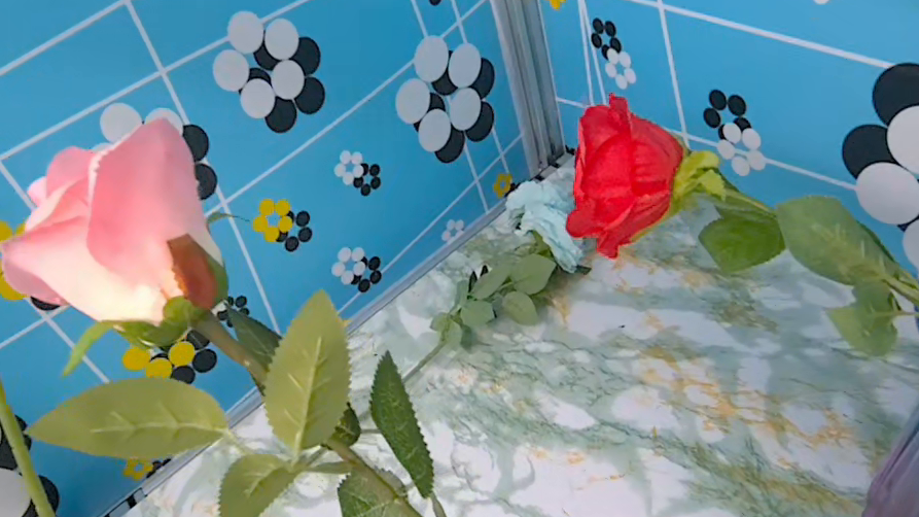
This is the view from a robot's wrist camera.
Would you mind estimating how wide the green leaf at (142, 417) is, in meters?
I'd say 0.026 meters.
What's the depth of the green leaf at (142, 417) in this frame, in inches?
8.8 inches.
